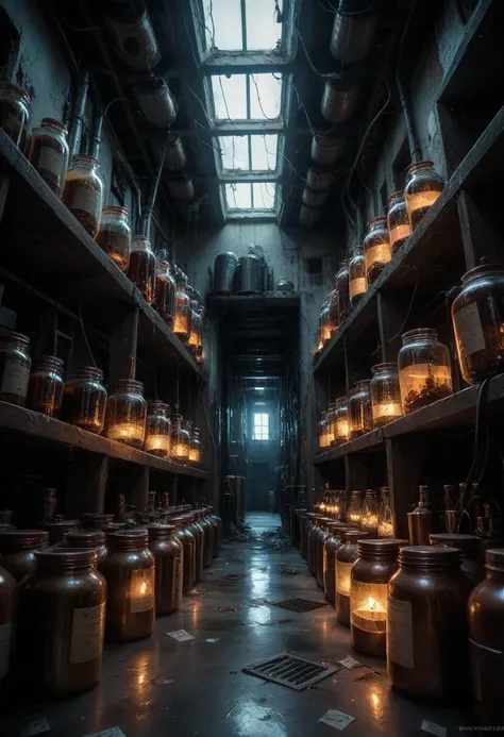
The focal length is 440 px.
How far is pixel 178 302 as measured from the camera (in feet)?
18.6

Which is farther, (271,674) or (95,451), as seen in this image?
(95,451)

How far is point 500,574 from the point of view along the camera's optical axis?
1461 millimetres

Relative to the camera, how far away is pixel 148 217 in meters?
6.66

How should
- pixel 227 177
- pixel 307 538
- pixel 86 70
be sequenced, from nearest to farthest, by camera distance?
pixel 86 70 < pixel 307 538 < pixel 227 177

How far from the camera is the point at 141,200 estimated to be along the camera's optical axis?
22.4 ft

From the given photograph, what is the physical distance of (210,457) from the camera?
793 centimetres

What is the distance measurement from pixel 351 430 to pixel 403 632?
256 centimetres

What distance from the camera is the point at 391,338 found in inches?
132

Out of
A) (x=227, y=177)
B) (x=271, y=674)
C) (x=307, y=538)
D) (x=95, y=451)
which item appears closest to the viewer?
(x=271, y=674)

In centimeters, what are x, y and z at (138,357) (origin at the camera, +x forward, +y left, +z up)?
(560, 144, 13)

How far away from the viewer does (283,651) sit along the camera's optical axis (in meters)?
2.34

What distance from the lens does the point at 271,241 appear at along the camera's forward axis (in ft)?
29.7

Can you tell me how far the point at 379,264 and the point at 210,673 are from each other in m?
3.10

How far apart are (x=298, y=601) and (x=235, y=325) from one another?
6859 mm

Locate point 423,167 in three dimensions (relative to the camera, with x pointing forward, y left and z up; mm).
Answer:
(3107, -1208, 1414)

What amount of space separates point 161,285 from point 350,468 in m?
2.77

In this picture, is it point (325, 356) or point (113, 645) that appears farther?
point (325, 356)

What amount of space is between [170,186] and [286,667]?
23.3 feet

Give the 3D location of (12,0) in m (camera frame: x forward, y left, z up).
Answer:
(3.65, 1.98, 3.04)

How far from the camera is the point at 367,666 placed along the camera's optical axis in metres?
2.10

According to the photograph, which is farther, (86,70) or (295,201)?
(295,201)

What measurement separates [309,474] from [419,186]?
5122mm
